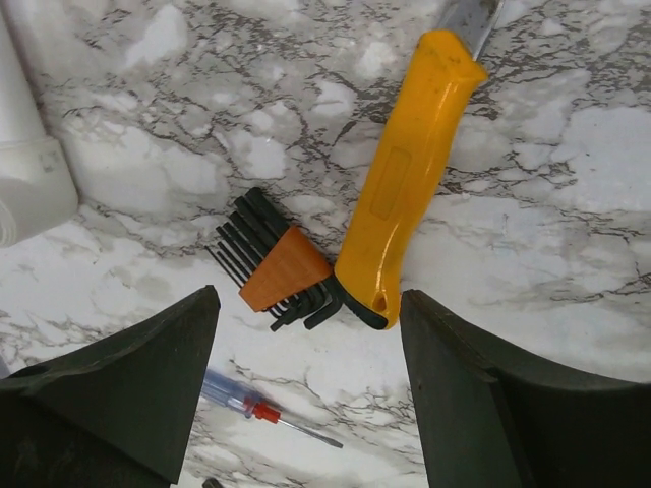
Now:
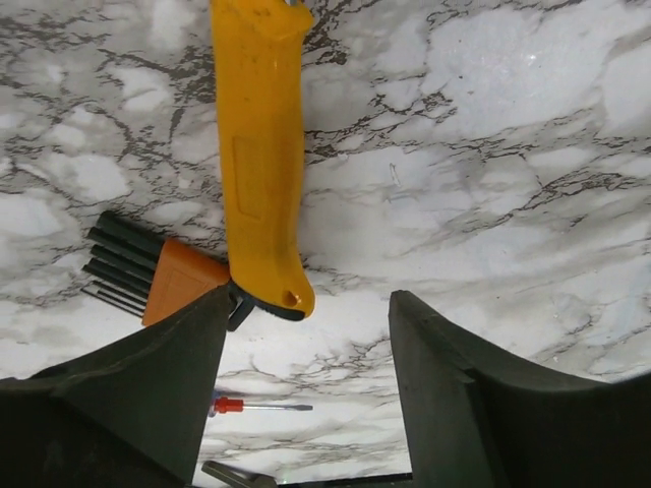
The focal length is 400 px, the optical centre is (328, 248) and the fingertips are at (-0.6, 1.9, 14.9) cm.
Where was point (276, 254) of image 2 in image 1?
[385, 259]
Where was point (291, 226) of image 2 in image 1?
[407, 238]
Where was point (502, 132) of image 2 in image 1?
[613, 212]
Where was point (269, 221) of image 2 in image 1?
[392, 225]
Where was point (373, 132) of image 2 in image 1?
[499, 182]
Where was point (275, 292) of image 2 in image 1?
[370, 293]
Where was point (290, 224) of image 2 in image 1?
[407, 236]
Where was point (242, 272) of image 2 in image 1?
[347, 269]
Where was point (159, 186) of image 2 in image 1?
[307, 178]
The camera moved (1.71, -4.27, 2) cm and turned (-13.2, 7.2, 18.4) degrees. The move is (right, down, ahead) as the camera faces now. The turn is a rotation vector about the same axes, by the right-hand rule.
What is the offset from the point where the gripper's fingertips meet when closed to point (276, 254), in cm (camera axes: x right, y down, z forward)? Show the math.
Match in image 1: (385, 259)
Lens distortion: small
Without the rotation = (385, 259) rotated by (13.2, -7.2, -18.4) degrees = (321, 157)
Shift in y = 157 − 254 = -97 px
Pixels from centre = 157 − 248 = -91 px
Depth = (focal length × move down − pixels from centre × move ahead) ÷ shift = (400 × (-4.27) − (-91) × 2) ÷ (-97) = (-1708 − (-182)) ÷ (-97) = -1526 ÷ (-97) = 15.7 cm
Right of the camera = (x − centre x) × depth ÷ focal length = (276 − 328) × 15.7 ÷ 400 = -2.0 cm
Down from the camera = (y − centre y) × depth ÷ focal length = (254 − 248) × 15.7 ÷ 400 = 0.2 cm
Offset = (right, down, depth) − fingertips = (-2.0, 0.2, 15.7) − (-0.6, 1.9, 14.9) = (-1.4, -1.7, 0.8) cm
Between the fingers? no
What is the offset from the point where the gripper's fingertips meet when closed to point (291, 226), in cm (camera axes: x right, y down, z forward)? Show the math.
Match in image 1: (407, 238)
Lens distortion: small
Without the rotation = (407, 238) rotated by (13.2, -7.2, -18.4) degrees = (336, 129)
Shift in y = 129 − 226 = -97 px
Pixels from centre = 129 − 248 = -119 px
Depth = (focal length × move down − pixels from centre × move ahead) ÷ shift = (400 × (-4.27) − (-119) × 2) ÷ (-97) = (-1708 − (-238)) ÷ (-97) = -1470 ÷ (-97) = 15.2 cm
Right of the camera = (x − centre x) × depth ÷ focal length = (291 − 328) × 15.2 ÷ 400 = -1.4 cm
Down from the camera = (y − centre y) × depth ÷ focal length = (226 − 248) × 15.2 ÷ 400 = -0.8 cm
Offset = (right, down, depth) − fingertips = (-1.4, -0.8, 15.2) − (-0.6, 1.9, 14.9) = (-0.8, -2.7, 0.3) cm
Between the fingers? no
